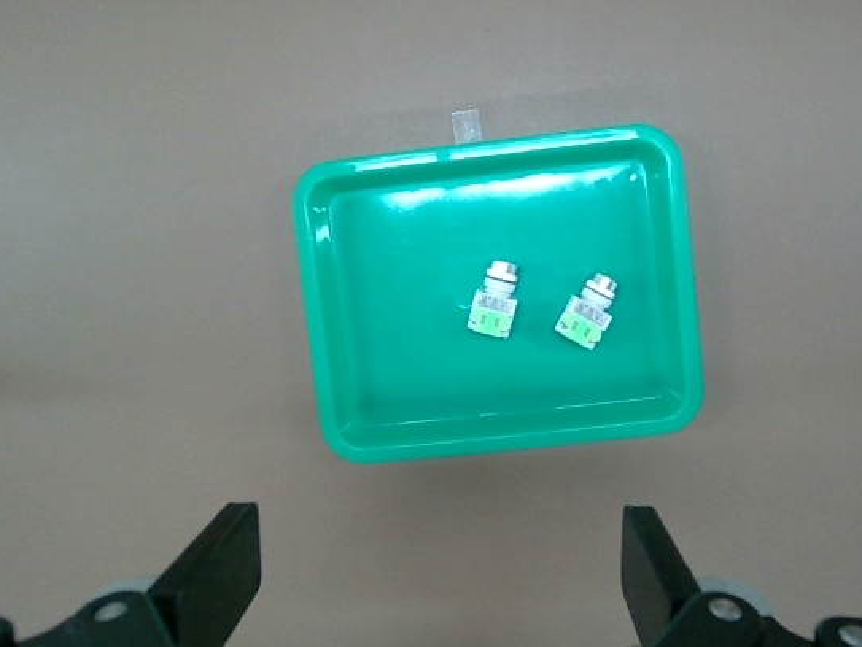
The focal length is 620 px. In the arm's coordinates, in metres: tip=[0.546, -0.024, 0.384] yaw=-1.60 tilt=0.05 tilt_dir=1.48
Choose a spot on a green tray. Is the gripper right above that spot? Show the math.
Green tray: at (401, 231)
Spot straight below the gripper: (492, 323)
Offset right in the picture ~ -0.081 m
Offset up in the picture ~ 0.080 m
Picture right, in the arm's axes = (cos(yaw), sin(yaw)) = (cos(-1.60), sin(-1.60)) = (-0.029, -1.000)
Picture up, in the arm's axes = (-sin(yaw), cos(yaw)) = (1.000, -0.029)
Move = offset right * picture right + offset up * picture up = -0.081 * (-0.029, -1.000) + 0.080 * (1.000, -0.029) = (0.082, 0.079) m
Goal = tip + move = (0.546, -0.024) + (0.082, 0.079) = (0.628, 0.055) m
Distance to move = sqrt(0.082**2 + 0.079**2) = 0.114 m
Lined up (within 0.02 m)? 0.114 >= 0.02, so no
